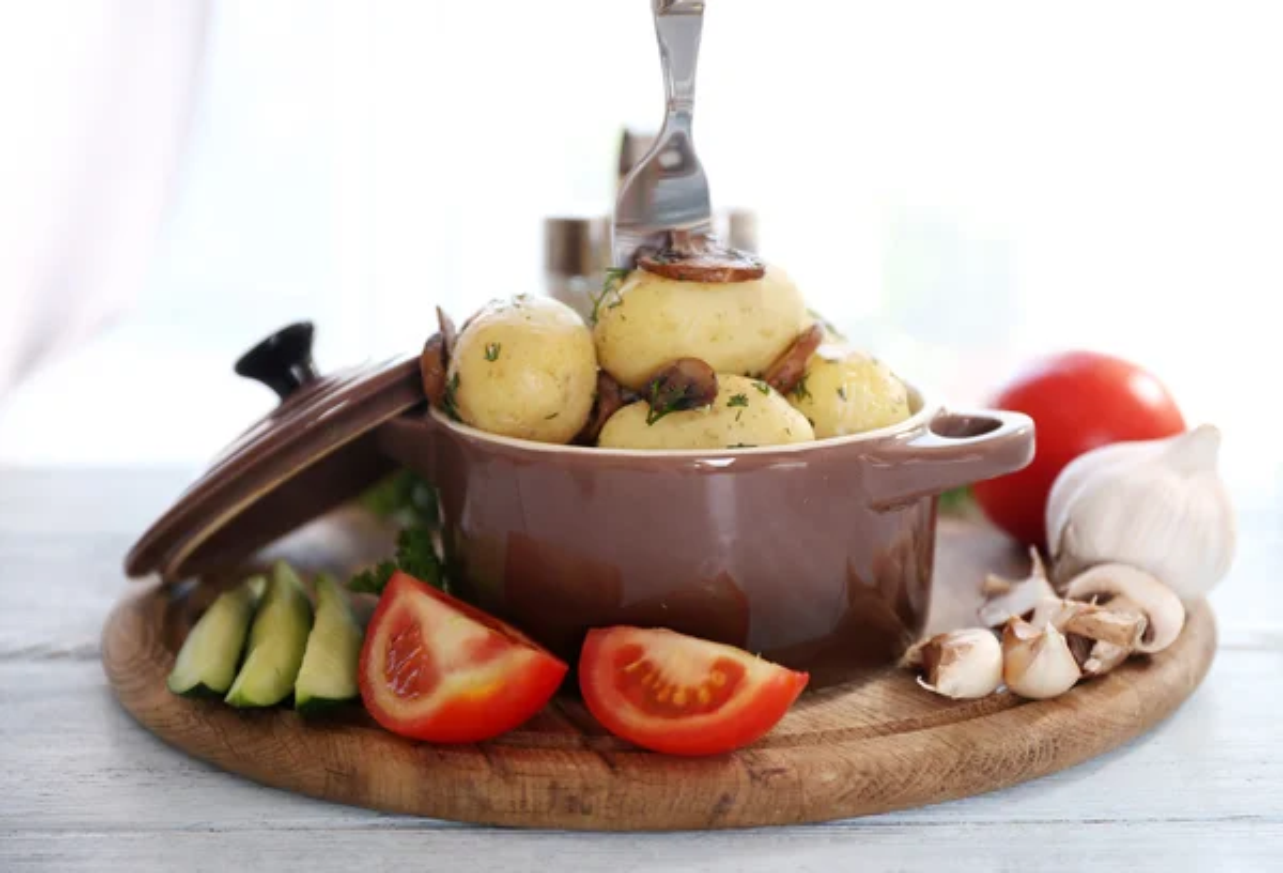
distance camera to the surface at 118,662: 63.2cm
more distant of the pot lid at 281,458 / the red tomato at 683,690: The pot lid
the boiled potato at 713,422 depth from viewpoint: 59.0cm
the brown ceramic pot at 710,533 camera depth: 58.4cm
larger camera distance the surface at 815,595 or the surface at 595,247: The surface at 595,247
real distance the brown ceramic pot at 710,533 to the boiled potato at 713,422: 3.1cm
